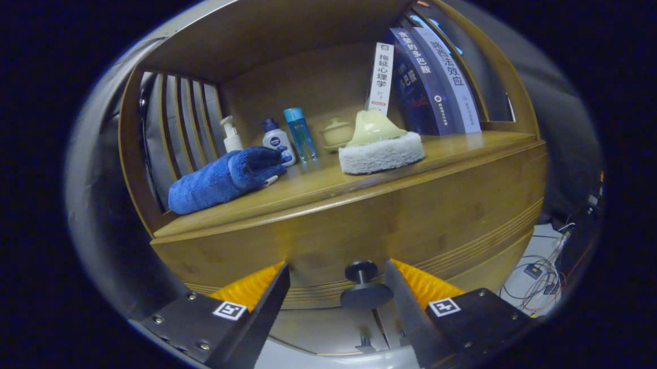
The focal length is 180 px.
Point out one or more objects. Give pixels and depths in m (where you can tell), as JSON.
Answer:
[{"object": "pale green handle", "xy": [375, 128], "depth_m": 0.141}, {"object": "small lidded ceramic pot", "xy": [336, 132], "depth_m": 0.353}, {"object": "worktop", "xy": [458, 145]}, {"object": "dark cap", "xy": [270, 125], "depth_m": 0.389}, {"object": "rolled blue towel", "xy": [221, 179], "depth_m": 0.188}, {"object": "white pump bottle", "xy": [231, 136], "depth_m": 0.375}]

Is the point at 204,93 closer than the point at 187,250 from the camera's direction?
No

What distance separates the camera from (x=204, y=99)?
35.4cm

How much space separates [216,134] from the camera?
0.39 metres

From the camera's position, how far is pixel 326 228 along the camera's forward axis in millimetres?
127

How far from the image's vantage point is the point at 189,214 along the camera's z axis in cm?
21.1

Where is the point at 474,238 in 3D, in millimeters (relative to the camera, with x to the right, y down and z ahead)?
(135, 55, 124)

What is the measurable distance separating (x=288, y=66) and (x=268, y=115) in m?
0.17

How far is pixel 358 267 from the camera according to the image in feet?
0.43

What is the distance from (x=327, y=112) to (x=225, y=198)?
13.73 inches

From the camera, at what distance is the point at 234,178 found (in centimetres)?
19.0

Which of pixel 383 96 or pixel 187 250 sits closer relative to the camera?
pixel 187 250

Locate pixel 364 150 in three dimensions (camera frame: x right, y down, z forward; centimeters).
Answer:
(2.7, -3.0, 13.6)

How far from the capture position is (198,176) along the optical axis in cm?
19.6

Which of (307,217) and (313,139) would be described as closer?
(307,217)

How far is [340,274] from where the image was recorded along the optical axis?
5.42 inches

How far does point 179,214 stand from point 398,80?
19.72 inches

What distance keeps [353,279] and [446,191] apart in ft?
0.36
